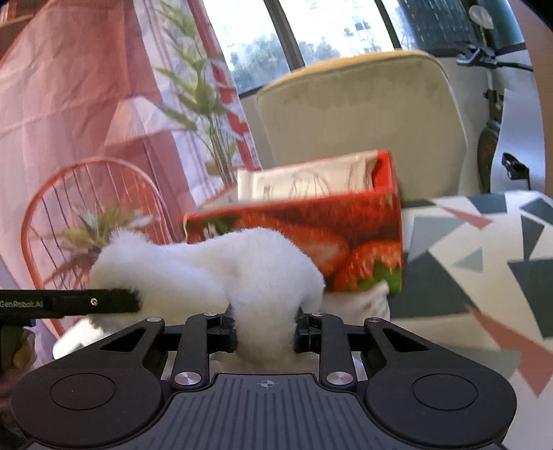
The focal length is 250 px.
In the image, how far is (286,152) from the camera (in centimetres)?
56.8

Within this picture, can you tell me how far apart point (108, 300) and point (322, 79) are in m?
0.47

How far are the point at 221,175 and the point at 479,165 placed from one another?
5.094ft

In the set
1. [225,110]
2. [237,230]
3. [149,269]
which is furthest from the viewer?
[225,110]

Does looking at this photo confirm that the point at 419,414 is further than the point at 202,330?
No

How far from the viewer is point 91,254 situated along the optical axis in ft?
1.64

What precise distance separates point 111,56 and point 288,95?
0.53 m

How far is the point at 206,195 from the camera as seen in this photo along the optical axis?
2.667 feet

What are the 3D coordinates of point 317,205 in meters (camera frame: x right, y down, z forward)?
(0.056, -0.039, 0.269)

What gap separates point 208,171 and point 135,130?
0.29 meters

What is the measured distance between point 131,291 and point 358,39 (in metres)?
1.96

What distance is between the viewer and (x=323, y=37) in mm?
1349

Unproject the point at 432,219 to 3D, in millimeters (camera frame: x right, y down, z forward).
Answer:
(306, -41, 398)

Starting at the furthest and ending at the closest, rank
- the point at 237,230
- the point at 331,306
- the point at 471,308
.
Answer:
the point at 237,230 → the point at 331,306 → the point at 471,308

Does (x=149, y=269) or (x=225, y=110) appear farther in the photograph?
(x=225, y=110)

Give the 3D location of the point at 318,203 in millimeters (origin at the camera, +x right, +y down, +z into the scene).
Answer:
(58, -41, 268)

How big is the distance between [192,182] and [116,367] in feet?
2.51

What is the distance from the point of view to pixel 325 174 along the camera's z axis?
0.43 m

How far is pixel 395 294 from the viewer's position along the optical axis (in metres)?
0.28

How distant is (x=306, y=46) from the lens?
142.5 cm

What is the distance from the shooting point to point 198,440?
0.122 feet

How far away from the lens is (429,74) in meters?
0.32

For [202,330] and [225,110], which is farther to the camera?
[225,110]
